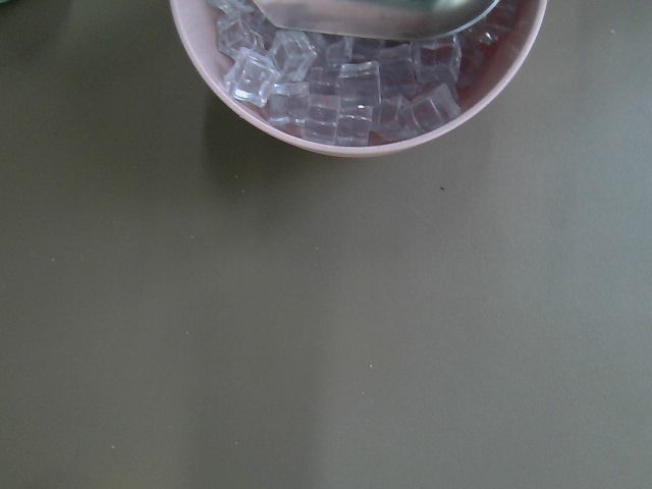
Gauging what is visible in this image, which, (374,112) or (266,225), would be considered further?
(266,225)

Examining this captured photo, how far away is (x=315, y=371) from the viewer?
332 mm

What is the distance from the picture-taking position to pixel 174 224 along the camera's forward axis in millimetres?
343

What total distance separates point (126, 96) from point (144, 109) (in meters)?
0.017

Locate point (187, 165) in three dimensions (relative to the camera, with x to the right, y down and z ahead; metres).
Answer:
(-0.102, -0.057, 0.345)

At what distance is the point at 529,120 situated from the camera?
13.23 inches

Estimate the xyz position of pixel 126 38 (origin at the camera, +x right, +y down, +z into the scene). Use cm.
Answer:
(-15.0, -15.4, 35.2)

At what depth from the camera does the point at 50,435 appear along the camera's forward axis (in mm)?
338

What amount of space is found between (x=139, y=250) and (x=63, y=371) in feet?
0.338

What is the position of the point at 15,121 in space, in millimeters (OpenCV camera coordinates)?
(-234, -91, 352)

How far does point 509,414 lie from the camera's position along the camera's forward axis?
32.4 centimetres

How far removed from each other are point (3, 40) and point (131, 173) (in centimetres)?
14.6

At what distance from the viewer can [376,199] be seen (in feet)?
1.108

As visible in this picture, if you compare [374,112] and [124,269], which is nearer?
[374,112]

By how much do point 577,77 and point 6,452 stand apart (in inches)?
19.35

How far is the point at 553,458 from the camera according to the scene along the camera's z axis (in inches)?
12.64

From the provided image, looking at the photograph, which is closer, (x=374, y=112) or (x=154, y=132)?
(x=374, y=112)

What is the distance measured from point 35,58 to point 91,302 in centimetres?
18.9

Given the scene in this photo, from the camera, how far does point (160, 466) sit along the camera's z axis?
33.3cm

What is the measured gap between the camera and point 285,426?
1.085 feet

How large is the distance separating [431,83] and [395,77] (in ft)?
0.081
